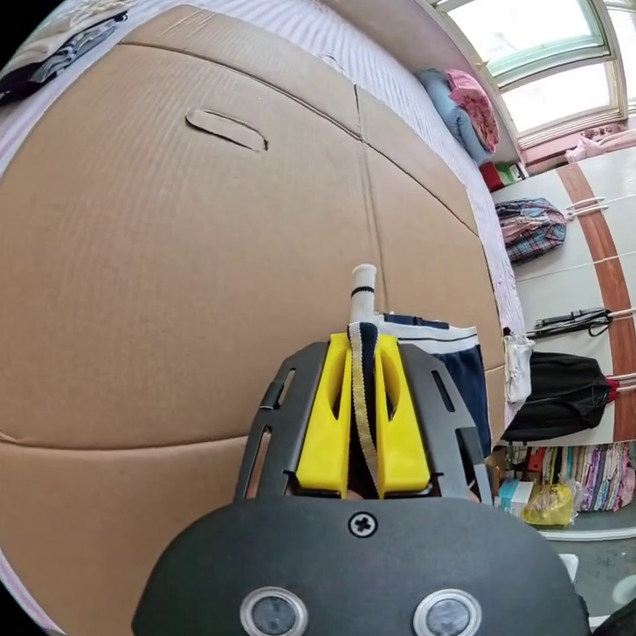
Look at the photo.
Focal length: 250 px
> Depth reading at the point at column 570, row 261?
1.8 m
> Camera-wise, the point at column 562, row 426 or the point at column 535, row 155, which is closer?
the point at column 562, row 426
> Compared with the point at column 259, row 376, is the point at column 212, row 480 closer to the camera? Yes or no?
yes
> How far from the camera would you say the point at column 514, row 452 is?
2.2 m
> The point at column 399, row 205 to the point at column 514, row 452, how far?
3.5 m
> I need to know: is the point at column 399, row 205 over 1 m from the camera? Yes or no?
no
